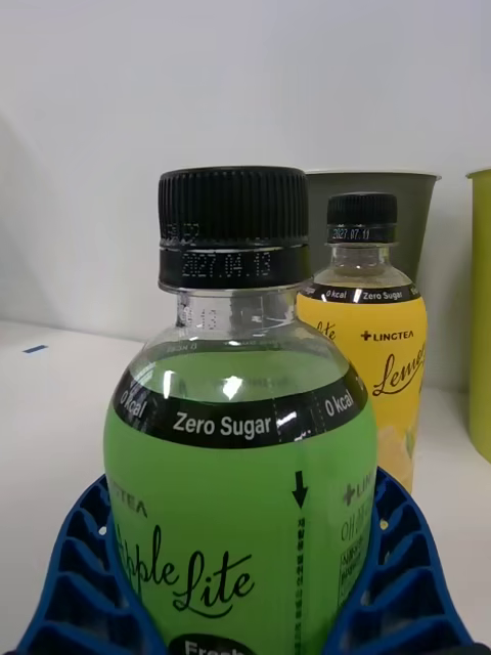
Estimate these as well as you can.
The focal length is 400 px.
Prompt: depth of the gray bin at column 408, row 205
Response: About 297 mm.

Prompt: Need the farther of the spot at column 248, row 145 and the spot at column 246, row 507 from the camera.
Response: Farther: the spot at column 248, row 145

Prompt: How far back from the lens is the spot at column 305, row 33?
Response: The depth is 414 mm.

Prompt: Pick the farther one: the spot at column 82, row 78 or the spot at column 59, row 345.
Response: Probably the spot at column 59, row 345.

